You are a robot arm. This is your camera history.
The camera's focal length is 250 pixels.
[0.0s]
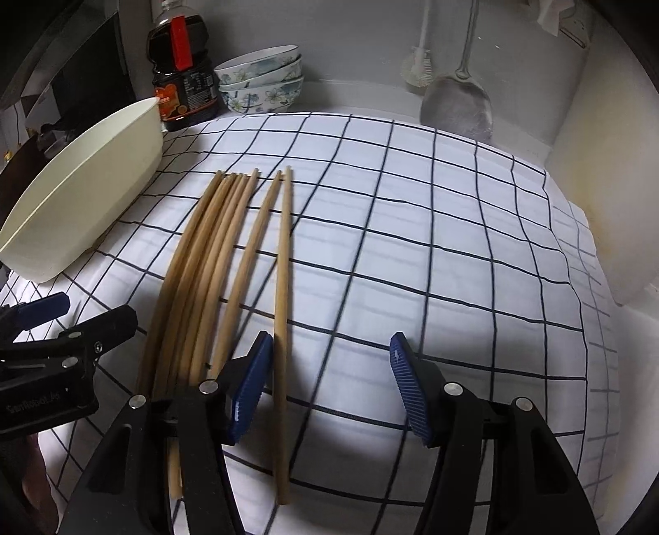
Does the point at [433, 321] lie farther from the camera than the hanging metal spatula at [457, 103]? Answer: No
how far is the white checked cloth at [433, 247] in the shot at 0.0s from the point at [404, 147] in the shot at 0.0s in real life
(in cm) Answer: Approximately 12.7 cm
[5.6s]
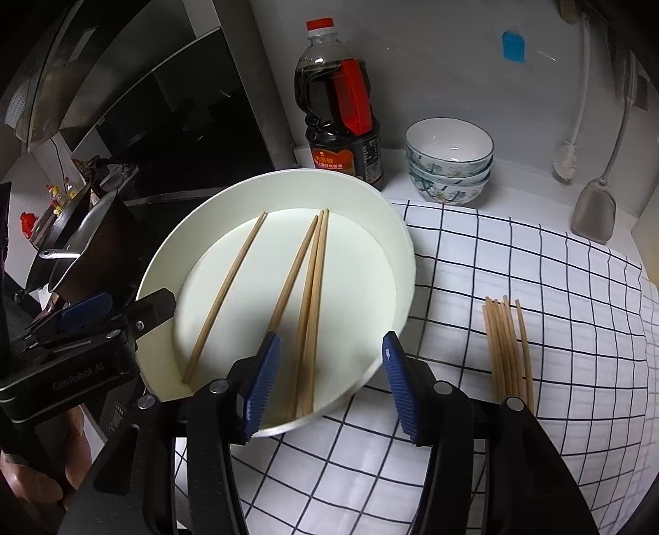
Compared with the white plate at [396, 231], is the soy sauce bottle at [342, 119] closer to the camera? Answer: No
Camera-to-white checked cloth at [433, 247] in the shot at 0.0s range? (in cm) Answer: Approximately 16.3 cm
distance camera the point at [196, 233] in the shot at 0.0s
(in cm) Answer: Approximately 16.4 cm
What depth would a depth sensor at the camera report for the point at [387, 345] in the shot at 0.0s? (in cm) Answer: Approximately 12.7 cm
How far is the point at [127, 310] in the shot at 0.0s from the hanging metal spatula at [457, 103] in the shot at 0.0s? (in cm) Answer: Approximately 35.0 cm
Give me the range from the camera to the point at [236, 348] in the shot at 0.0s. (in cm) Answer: Approximately 12.3 cm
